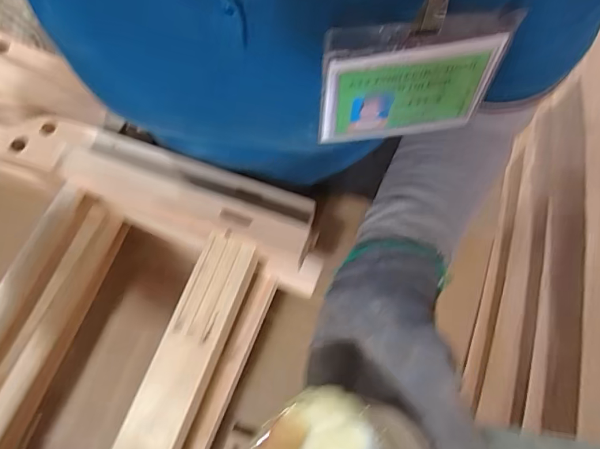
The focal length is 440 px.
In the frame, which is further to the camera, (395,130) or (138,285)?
(138,285)

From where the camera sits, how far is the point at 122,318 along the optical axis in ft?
1.797

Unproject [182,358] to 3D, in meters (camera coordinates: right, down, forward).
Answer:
(-0.094, 0.106, 0.343)

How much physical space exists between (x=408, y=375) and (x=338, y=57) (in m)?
0.159

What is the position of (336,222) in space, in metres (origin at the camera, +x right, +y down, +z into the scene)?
(0.048, -0.003, 0.618)

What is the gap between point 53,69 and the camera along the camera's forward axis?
482 millimetres

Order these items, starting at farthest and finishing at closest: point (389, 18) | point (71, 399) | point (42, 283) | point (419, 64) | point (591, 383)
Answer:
point (71, 399) → point (42, 283) → point (591, 383) → point (419, 64) → point (389, 18)

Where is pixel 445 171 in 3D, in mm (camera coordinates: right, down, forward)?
(98, -36, 307)

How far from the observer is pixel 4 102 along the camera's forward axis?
45.4cm

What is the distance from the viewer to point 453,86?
26.2cm

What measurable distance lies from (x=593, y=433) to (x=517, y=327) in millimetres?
192

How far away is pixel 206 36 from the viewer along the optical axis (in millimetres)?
237

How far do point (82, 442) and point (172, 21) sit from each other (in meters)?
0.493

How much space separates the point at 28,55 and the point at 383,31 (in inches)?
16.78

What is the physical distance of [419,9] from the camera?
0.693ft

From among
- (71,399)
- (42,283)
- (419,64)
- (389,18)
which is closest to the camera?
(389,18)

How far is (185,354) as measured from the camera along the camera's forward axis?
0.344m

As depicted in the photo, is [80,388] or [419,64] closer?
[419,64]

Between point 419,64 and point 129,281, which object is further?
point 129,281

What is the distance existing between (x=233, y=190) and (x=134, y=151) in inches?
4.31

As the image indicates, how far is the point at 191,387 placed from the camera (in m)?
0.336

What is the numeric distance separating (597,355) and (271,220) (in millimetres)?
242

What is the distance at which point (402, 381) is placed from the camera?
0.648 ft
